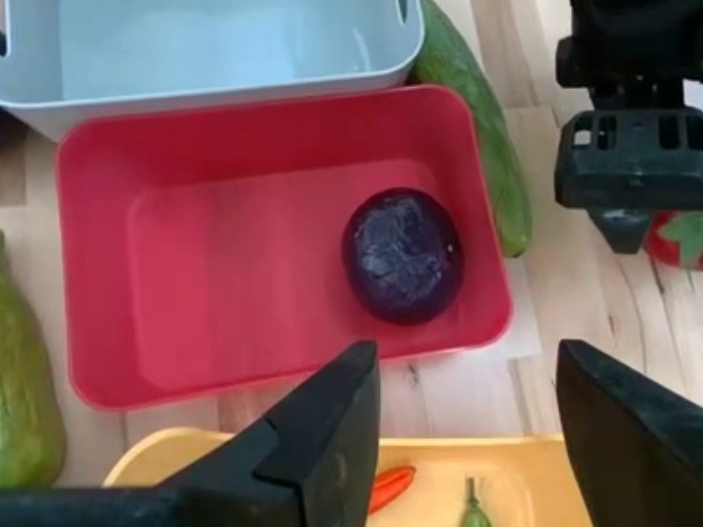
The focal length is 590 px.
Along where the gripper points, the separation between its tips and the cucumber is 22.3 cm.
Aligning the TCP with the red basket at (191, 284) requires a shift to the left.
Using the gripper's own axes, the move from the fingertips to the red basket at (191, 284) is 12.8 cm left, 6.0 cm down and 18.9 cm forward.
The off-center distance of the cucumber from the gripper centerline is 2.3 cm right.
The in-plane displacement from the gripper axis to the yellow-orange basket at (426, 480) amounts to 0.5 cm left and 14.9 cm down.
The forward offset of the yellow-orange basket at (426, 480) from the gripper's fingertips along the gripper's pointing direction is 14.4 cm.
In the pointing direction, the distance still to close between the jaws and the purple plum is 16.0 cm.
